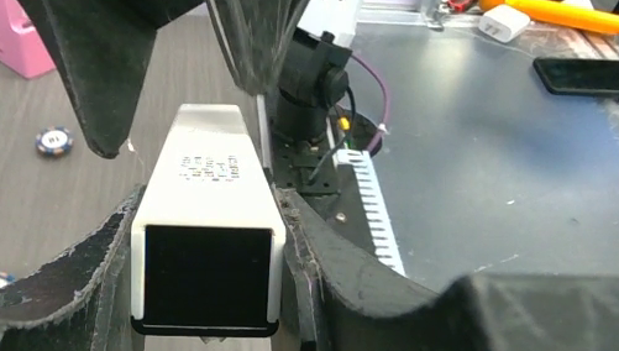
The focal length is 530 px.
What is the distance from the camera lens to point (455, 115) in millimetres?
731

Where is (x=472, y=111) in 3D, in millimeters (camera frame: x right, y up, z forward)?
(212, 86, 742)

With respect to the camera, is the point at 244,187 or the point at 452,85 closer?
the point at 244,187

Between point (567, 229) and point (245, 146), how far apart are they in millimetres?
556

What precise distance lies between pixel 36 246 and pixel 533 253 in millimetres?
500

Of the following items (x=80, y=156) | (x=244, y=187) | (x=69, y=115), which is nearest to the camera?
(x=244, y=187)

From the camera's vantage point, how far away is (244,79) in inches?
6.34

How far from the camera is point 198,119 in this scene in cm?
19.9

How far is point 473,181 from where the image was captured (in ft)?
2.143

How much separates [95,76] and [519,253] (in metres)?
0.497

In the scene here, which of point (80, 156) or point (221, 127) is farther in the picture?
point (80, 156)

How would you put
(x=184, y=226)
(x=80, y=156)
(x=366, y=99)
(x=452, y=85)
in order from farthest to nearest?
(x=452, y=85), (x=366, y=99), (x=80, y=156), (x=184, y=226)

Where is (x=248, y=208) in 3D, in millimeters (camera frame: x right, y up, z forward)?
(-12, -6, 107)

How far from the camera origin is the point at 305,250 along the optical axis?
10.0 centimetres

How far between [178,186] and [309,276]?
42mm

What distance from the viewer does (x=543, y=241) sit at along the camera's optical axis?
1.995 feet

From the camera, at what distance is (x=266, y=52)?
0.167 meters

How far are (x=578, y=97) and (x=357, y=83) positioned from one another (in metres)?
0.313

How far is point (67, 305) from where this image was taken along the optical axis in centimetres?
6.6

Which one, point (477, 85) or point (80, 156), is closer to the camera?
point (80, 156)

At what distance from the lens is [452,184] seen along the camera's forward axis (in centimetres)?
64.3

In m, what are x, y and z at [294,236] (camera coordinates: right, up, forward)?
(-0.003, -0.012, 0.107)
